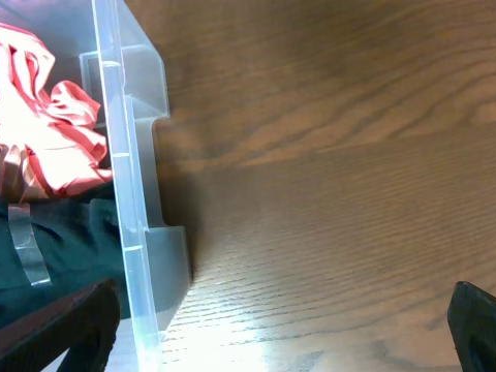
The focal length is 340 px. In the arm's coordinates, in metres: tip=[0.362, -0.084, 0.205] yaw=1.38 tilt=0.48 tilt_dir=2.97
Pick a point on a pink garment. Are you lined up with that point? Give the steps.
Pink garment: pixel (30, 146)
Spot straight below the gripper: (286, 235)
Offset right in the picture ≈ -0.197 m
Offset up in the picture ≈ 0.072 m
Picture right, in the arm's axes = (cos(yaw), sin(yaw)) = (cos(1.38), sin(1.38)) = (0.190, 0.982)
Picture up, in the arm's axes = (-sin(yaw), cos(yaw)) = (-0.982, 0.190)
Move = offset right × picture right + offset up × picture up = -0.197 × (0.190, 0.982) + 0.072 × (-0.982, 0.190) = (-0.108, -0.180) m
Target = tip + move = (0.362, -0.084) + (-0.108, -0.180) = (0.254, -0.264) m
Length of the move = √((-0.108)² + (-0.180)²) = 0.210 m
Lined up (within 0.02 m)? 0.210 ≥ 0.02, so no
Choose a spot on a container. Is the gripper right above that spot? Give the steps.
Container: pixel (105, 32)
Spot straight below the gripper: (286, 235)
Offset right in the picture ≈ -0.102 m
Offset up in the picture ≈ 0.125 m
Picture right, in the arm's axes = (cos(yaw), sin(yaw)) = (cos(1.38), sin(1.38)) = (0.190, 0.982)
Picture up, in the arm's axes = (-sin(yaw), cos(yaw)) = (-0.982, 0.190)
Move = offset right × picture right + offset up × picture up = -0.102 × (0.190, 0.982) + 0.125 × (-0.982, 0.190) = (-0.142, -0.076) m
Target = tip + move = (0.362, -0.084) + (-0.142, -0.076) = (0.220, -0.160) m
Length of the move = √((-0.142)² + (-0.076)²) = 0.161 m
Lined up (within 0.02 m)? 0.161 ≥ 0.02, so no
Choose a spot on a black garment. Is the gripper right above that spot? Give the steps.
Black garment: pixel (73, 222)
Spot straight below the gripper: (286, 235)
Offset right in the picture ≈ -0.150 m
Offset up in the picture ≈ 0.015 m
Picture right, in the arm's axes = (cos(yaw), sin(yaw)) = (cos(1.38), sin(1.38)) = (0.190, 0.982)
Picture up, in the arm's axes = (-sin(yaw), cos(yaw)) = (-0.982, 0.190)
Move = offset right × picture right + offset up × picture up = -0.150 × (0.190, 0.982) + 0.015 × (-0.982, 0.190) = (-0.043, -0.144) m
Target = tip + move = (0.362, -0.084) + (-0.043, -0.144) = (0.319, -0.228) m
Length of the move = √((-0.043)² + (-0.144)²) = 0.150 m
Lined up (within 0.02 m)? 0.150 ≥ 0.02, so no
